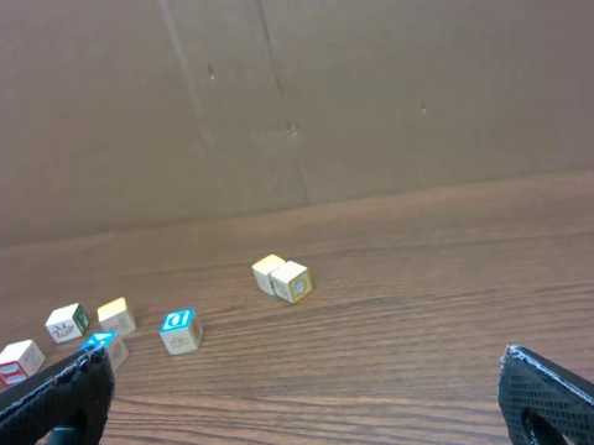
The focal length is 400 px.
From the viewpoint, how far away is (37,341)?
48.4cm

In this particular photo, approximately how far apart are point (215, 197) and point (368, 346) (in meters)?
0.428

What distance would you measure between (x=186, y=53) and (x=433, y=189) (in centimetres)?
41.6

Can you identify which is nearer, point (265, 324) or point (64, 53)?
point (265, 324)

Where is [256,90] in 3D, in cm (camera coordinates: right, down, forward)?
(-5.9, -19.5, 59.4)

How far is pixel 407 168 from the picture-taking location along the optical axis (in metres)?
0.595

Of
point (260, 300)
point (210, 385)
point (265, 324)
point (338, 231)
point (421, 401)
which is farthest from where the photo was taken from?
point (338, 231)

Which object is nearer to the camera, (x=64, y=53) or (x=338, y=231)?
(x=338, y=231)

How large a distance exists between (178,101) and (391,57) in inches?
12.89

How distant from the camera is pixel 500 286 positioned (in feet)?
1.213

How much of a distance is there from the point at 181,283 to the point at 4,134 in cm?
51.6

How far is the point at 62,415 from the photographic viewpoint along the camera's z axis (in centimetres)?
7.7

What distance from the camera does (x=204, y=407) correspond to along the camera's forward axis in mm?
331

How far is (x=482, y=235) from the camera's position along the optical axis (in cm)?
45.0

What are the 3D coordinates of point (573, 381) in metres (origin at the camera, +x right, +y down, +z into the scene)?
(0.051, 0.029, 0.072)

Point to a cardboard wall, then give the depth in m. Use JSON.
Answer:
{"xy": [282, 99], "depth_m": 0.591}

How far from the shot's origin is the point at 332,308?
40.4cm

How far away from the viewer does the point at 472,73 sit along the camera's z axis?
0.520m
